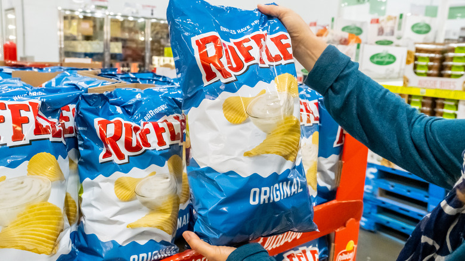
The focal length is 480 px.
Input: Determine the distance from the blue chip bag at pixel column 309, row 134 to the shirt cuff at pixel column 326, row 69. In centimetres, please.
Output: roughly 27.2cm
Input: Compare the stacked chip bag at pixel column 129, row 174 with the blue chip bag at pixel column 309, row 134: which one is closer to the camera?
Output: the stacked chip bag
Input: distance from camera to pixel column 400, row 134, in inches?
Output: roughly 46.4in
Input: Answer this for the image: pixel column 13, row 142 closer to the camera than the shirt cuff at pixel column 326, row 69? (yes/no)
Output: yes
